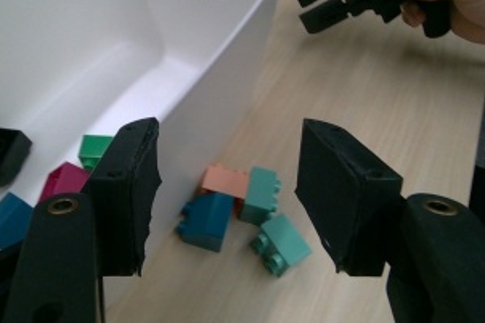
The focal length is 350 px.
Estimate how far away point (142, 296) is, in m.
0.236
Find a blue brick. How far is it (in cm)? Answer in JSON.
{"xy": [201, 228], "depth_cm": 23.7}
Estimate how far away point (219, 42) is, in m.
0.320
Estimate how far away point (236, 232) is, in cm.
26.4
